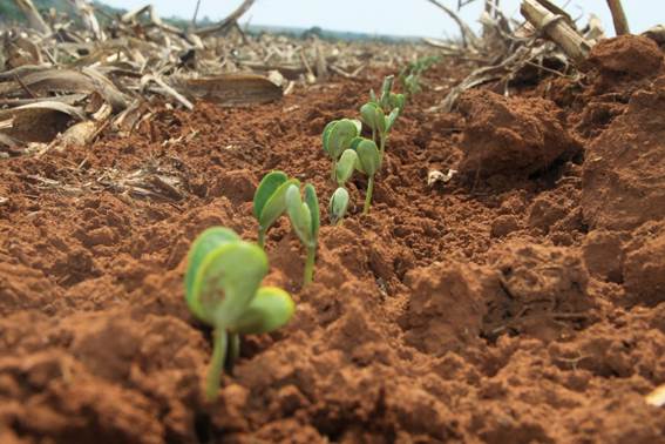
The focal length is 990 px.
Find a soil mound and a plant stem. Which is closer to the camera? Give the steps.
Soil mound: pixel (511, 134), depth ≈ 53.0 cm
Plant stem: pixel (216, 363), depth ≈ 25.6 cm
Depths: 25.6 < 53.0
Closer: plant stem
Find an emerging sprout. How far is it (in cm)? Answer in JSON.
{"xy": [231, 296], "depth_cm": 25.8}
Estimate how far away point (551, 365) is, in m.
0.311
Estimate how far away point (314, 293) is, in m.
0.320
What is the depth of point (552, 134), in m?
0.539
